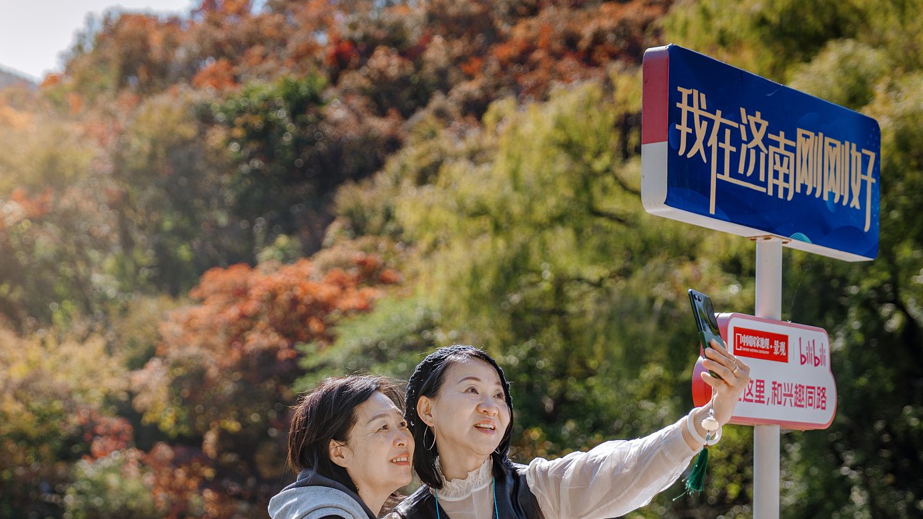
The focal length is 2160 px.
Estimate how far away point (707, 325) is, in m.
3.683
